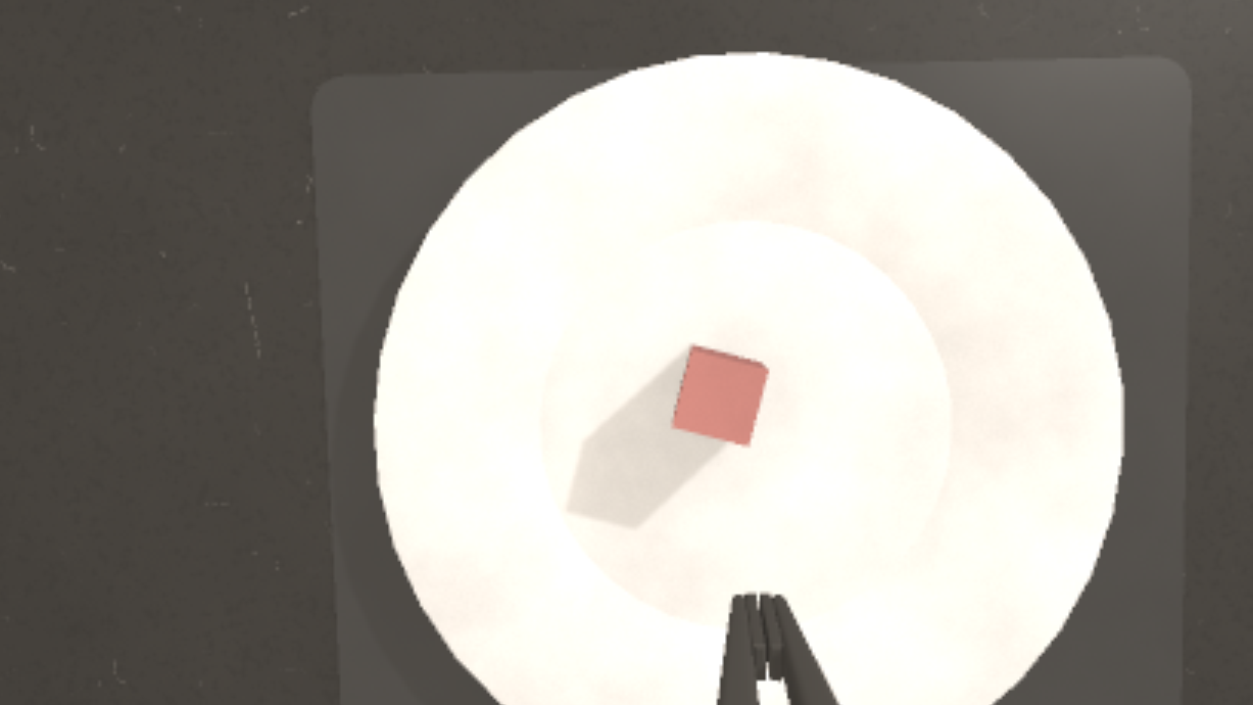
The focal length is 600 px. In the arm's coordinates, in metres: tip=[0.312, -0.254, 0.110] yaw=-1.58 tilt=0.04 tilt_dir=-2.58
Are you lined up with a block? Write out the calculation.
Block: at (721, 396)
Where the gripper would land: (730, 475)
Error right in the image ≈ -0.004 m
Error up in the image ≈ 0.033 m
Image right, in the arm's axes = (cos(yaw), sin(yaw)) = (cos(-1.58), sin(-1.58)) = (-0.009, -1.000)
Image up, in the arm's axes = (-sin(yaw), cos(yaw)) = (1.000, -0.009)
Move = error right * image right + error up * image up = -0.004 * (-0.009, -1.000) + 0.033 * (1.000, -0.009) = (0.033, 0.004) m
Goal = tip + move = (0.312, -0.254) + (0.033, 0.004) = (0.345, -0.250) m
Length of the move = sqrt(0.033^2 + 0.004^2) = 0.033 m
Lined up (within 0.02 m)? 0.033 >= 0.02, so no
